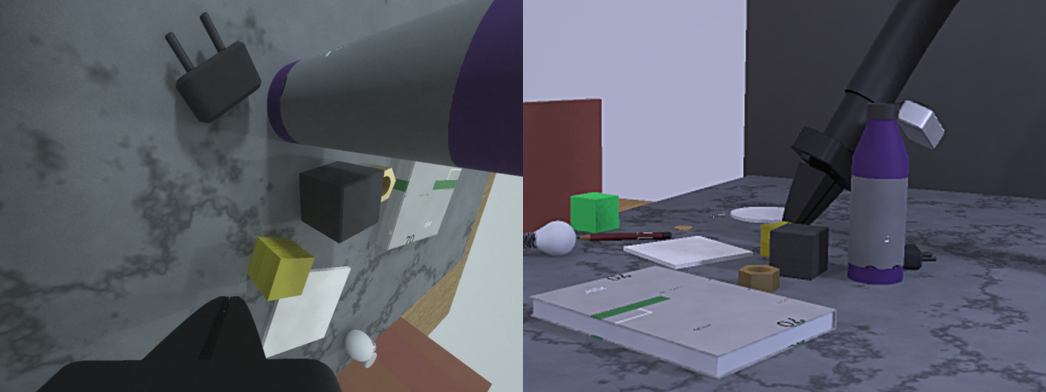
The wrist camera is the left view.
Question: What's the camera's distance to the bulb @ (359, 345) in cm?
Answer: 27.1 centimeters

Question: What depth would a depth sensor at the camera report for the bottle @ (415, 90) in cm?
Answer: 6.4 centimeters

Question: what is distance of the block @ (279, 267) to the camera
In cm, please.
Answer: 13.9 centimeters

Question: Depth reading at the tile @ (305, 312) in cm?
Answer: 22.1 centimeters

Question: How much distance separates the camera from the cube @ (340, 199) in cm?
Answer: 13.4 centimeters

Question: From the camera, how far is the plug @ (215, 76) in cm?
Answer: 9.7 centimeters

Question: By what amount is pixel (468, 203) deeper than pixel (239, 121) in cm?
Answer: 26.3 centimeters

Question: For this image, is the camera closer to pixel (296, 217) or not, when compared with pixel (455, 380)?
Answer: Yep

